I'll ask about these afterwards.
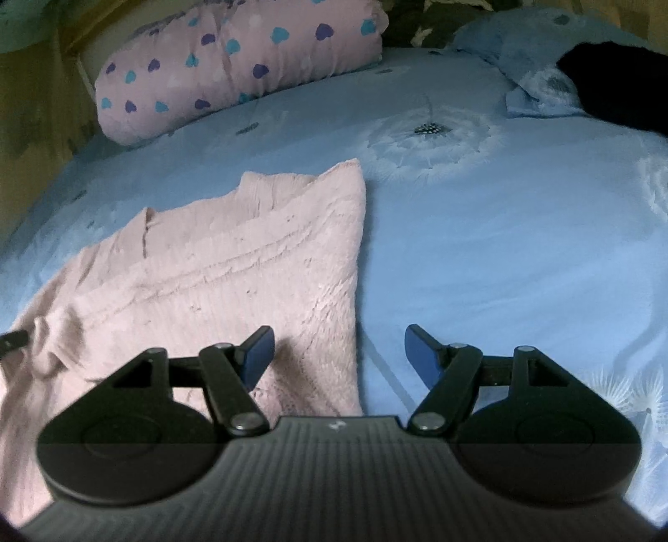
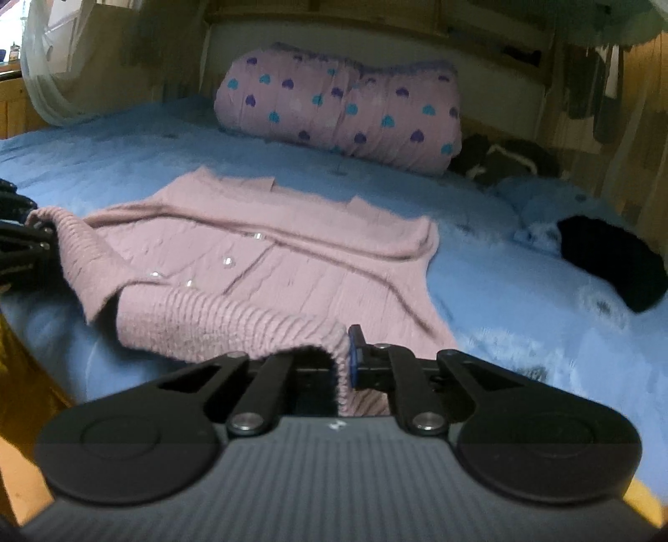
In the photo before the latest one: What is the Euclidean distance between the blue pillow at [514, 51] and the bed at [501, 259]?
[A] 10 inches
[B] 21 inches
[B] 21 inches

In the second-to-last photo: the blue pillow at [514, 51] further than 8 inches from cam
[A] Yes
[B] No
[A] Yes

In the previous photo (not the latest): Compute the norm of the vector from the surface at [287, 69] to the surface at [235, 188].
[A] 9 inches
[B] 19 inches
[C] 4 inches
[B] 19 inches

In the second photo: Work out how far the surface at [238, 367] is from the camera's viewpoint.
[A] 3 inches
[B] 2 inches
[A] 3 inches

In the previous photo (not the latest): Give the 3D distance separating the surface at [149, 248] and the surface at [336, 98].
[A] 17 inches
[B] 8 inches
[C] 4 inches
[A] 17 inches

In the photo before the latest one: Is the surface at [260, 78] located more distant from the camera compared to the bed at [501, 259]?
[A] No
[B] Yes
[B] Yes

